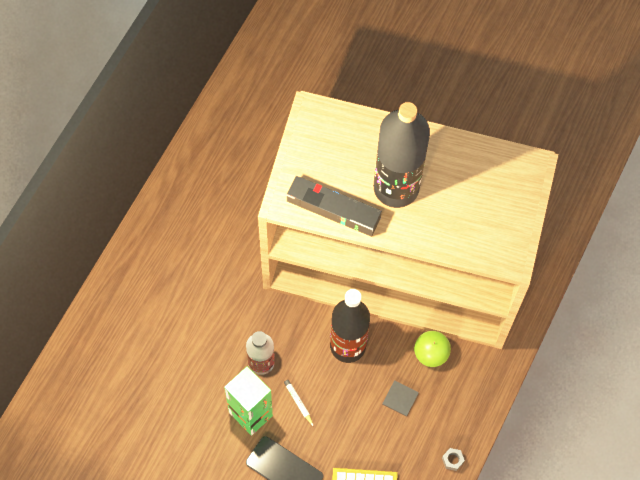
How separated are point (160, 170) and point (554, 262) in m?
0.883

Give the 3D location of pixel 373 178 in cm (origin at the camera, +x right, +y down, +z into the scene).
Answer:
(10.1, -11.7, 263.8)

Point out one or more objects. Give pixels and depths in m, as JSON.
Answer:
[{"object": "tile", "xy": [400, 398], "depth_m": 2.870}]

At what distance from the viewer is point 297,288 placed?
2.949 m

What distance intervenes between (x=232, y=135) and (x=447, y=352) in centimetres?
69.5

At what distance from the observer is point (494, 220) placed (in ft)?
8.557

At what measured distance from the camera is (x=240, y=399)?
8.785 ft

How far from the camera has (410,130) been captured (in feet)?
7.774

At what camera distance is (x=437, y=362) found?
2.856 meters

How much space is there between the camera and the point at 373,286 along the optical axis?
2953mm

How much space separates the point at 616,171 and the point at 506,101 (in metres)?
0.292

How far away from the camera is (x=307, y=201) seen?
2.579 meters

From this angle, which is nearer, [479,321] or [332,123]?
[332,123]

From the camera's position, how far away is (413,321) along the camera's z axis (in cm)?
292.4

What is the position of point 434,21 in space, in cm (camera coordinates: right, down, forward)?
(26.5, -50.6, 322.0)

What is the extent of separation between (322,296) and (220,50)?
2.050ft

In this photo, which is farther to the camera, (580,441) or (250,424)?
(580,441)

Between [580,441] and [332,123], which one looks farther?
[580,441]
